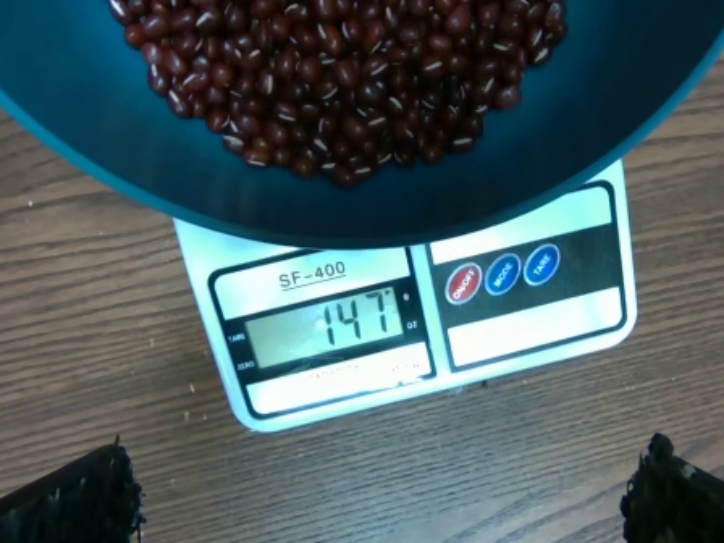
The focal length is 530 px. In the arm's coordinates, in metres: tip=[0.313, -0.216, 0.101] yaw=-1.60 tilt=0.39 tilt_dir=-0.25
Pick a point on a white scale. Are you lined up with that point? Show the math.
White scale: at (351, 330)
Where the gripper would land: (369, 366)
Offset right in the image ≈ -0.006 m
Offset up in the image ≈ 0.014 m
Image right, in the arm's axes = (cos(yaw), sin(yaw)) = (cos(-1.60), sin(-1.60)) = (-0.029, -1.000)
Image up, in the arm's axes = (-sin(yaw), cos(yaw)) = (1.000, -0.029)
Move = offset right · image right + offset up · image up = -0.006 · (-0.029, -1.000) + 0.014 · (1.000, -0.029) = (0.014, 0.006) m
New position = tip + move = (0.313, -0.216) + (0.014, 0.006) = (0.327, -0.210) m
Length of the move = √(0.014² + 0.006²) = 0.015 m
Lined up (within 0.02 m)? 0.015 < 0.02, so yes
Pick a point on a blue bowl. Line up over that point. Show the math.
Blue bowl: at (46, 54)
Where the gripper would land: (369, 366)
Offset right in the image ≈ -0.071 m
Offset up in the image ≈ 0.082 m
Image right, in the arm's axes = (cos(yaw), sin(yaw)) = (cos(-1.60), sin(-1.60)) = (-0.029, -1.000)
Image up, in the arm's axes = (-sin(yaw), cos(yaw)) = (1.000, -0.029)
Move = offset right · image right + offset up · image up = -0.071 · (-0.029, -1.000) + 0.082 · (1.000, -0.029) = (0.084, 0.069) m
New position = tip + move = (0.313, -0.216) + (0.084, 0.069) = (0.397, -0.147) m
Length of the move = √(0.084² + 0.069²) = 0.109 m
Lined up to begin with (within 0.02 m)? 0.109 ≥ 0.02, so no
